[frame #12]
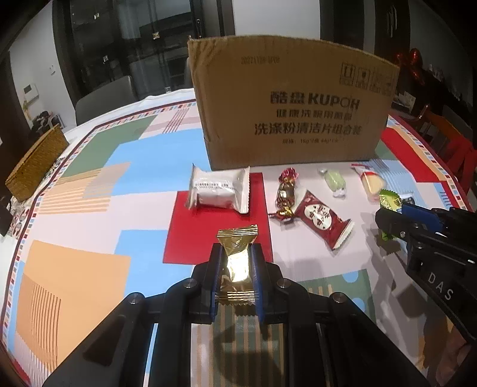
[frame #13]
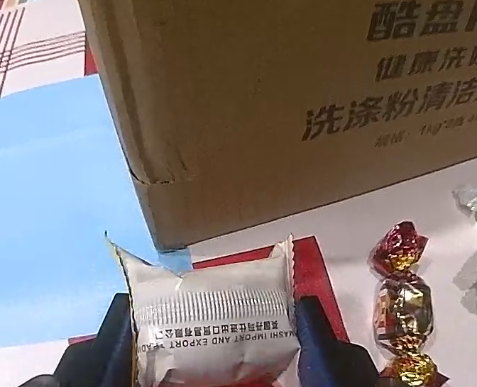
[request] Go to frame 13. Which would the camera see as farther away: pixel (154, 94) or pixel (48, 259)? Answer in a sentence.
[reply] The more distant is pixel (48, 259).
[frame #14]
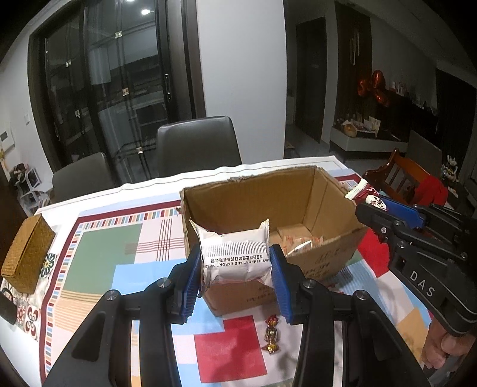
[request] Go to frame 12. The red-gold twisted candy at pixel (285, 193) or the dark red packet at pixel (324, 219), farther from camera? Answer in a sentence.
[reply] The more distant is the red-gold twisted candy.
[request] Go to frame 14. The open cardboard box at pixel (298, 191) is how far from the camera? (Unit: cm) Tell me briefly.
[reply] 31.4cm or so.
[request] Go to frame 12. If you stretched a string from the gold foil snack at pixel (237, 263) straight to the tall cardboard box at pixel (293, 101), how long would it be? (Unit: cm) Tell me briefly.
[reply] Approximately 14.7cm.
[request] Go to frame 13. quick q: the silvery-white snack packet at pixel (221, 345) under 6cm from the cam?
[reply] no
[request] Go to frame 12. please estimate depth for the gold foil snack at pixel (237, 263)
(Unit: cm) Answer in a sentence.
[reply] It's 11.3cm away.
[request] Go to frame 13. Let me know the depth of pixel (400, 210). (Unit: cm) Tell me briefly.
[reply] Looks like 17.1cm.
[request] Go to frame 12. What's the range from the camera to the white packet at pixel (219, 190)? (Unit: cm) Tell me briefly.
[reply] 16.4cm or so.
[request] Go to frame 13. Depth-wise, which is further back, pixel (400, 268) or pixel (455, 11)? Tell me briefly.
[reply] Pixel (400, 268).
